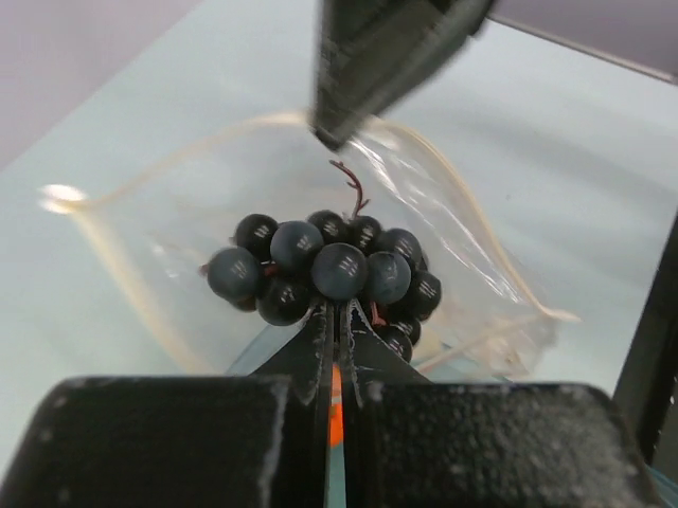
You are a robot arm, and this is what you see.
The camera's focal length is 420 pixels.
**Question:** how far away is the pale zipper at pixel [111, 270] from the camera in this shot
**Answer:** About 43.2 centimeters

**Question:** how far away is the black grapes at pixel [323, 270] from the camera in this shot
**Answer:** About 13.5 centimeters

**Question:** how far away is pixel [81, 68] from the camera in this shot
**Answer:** About 52.1 centimeters

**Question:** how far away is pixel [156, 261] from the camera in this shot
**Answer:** About 43.5 centimeters

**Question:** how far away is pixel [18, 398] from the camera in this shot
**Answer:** About 37.7 centimeters

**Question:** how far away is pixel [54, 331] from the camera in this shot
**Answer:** About 40.4 centimeters

